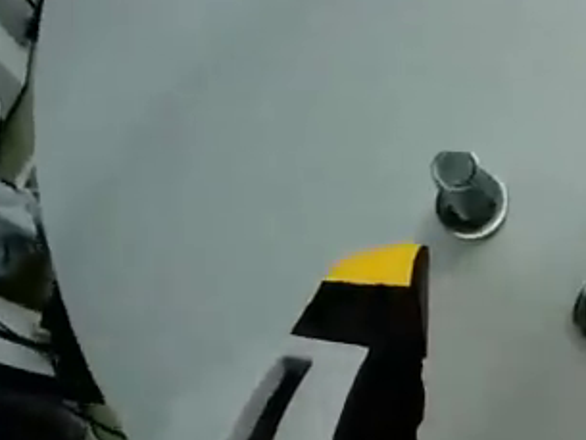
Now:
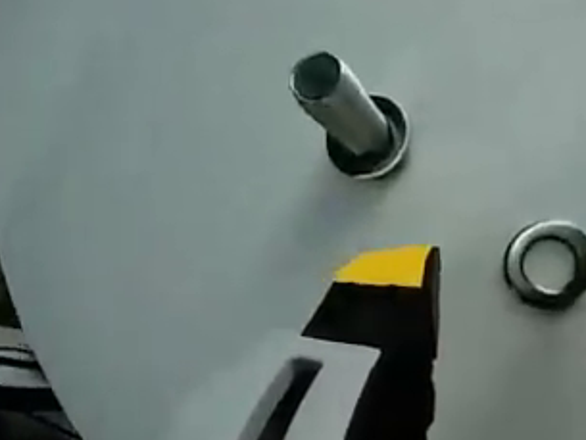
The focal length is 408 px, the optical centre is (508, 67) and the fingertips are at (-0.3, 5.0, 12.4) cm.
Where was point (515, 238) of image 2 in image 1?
[584, 287]
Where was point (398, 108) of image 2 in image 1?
[497, 183]
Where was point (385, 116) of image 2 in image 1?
[490, 191]
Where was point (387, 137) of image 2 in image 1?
[489, 207]
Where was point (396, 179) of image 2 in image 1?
[492, 239]
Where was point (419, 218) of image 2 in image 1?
[508, 272]
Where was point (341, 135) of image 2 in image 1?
[455, 205]
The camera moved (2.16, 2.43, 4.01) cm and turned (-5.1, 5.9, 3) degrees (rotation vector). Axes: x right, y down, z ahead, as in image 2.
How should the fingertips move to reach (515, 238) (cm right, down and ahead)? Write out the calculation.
Match in image 1: (584, 287)
Lens distortion: too large to triangulate
Estimated depth ≈ 15.1 cm
Right of the camera ≈ 0.3 cm
Down from the camera ≈ 6.7 cm
From the fingertips = (right, down, depth) − fingertips = (0.3, 6.7, 15.1) − (-0.3, 5.0, 12.4) = (0.6, 1.7, 2.7) cm
Between the fingers? no
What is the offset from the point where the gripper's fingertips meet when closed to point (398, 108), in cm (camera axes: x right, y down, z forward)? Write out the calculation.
Match in image 1: (497, 183)
Lens distortion: small
Corrected for the turn = (497, 183) rotated by (5.1, -5.9, -3) degrees = (460, 147)
Disparity in x = 460 − 398 = 62 px
Pixels from centre = 460 − 508 = -48 px
Depth = (focal length × move right − pixels from centre × move ahead) ÷ disparity = (408 × 2.16 − (-48) × 4.01) ÷ 62 = (881.28 − (-192.48)) ÷ 62 = 1073.76 ÷ 62 = 17.3 cm
Right of the camera = (x − centre x) × depth ÷ focal length = (398 − 508) × 17.3 ÷ 408 = -4.7 cm
Down from the camera = (y − centre y) × depth ÷ focal length = (108 − 67) × 17.3 ÷ 408 = 1.7 cm
From the fingertips = (right, down, depth) − fingertips = (-4.7, 1.7, 17.3) − (-0.3, 5.0, 12.4) = (-4.4, -3.3, 4.9) cm
Between the fingers? no
